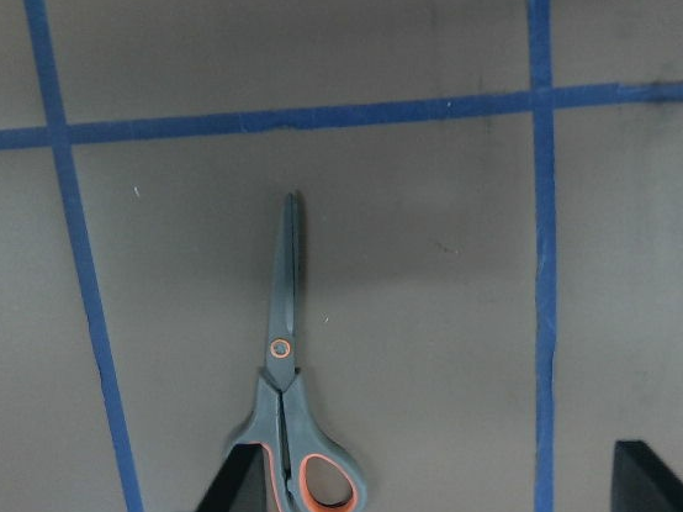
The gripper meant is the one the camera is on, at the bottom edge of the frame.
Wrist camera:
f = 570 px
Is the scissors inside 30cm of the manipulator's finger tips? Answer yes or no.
yes

